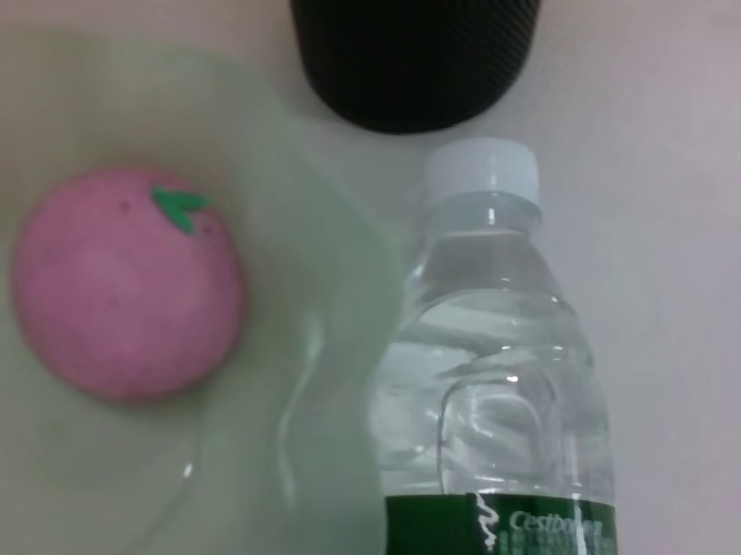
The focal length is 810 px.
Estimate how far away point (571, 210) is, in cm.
25.9
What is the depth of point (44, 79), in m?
0.241
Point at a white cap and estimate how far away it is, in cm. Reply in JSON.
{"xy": [471, 166], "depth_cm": 21.9}
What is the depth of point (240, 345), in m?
0.250
